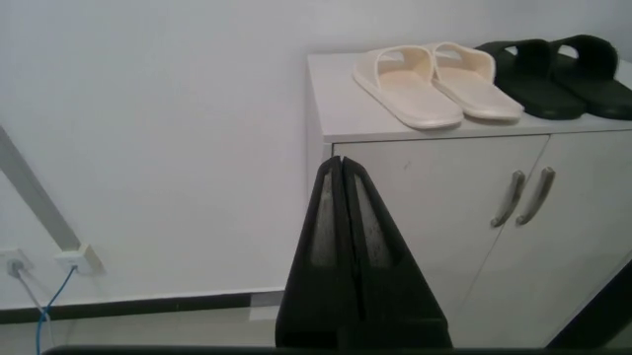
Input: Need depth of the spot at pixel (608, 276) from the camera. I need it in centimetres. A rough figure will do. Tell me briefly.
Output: Somewhere near 43 cm.
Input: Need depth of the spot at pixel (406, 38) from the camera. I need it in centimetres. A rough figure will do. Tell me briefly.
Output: Somewhere near 43 cm.
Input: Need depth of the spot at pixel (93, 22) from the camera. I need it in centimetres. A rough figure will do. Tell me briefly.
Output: Somewhere near 38 cm.
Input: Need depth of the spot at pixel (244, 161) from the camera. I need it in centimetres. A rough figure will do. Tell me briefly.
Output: Somewhere near 50 cm.
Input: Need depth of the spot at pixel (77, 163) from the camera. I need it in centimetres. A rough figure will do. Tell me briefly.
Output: Somewhere near 48 cm.
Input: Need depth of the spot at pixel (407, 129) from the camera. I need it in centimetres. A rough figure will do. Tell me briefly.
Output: Somewhere near 25 cm.
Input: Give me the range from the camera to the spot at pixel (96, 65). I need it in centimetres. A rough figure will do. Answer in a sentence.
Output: It's 40 cm away.
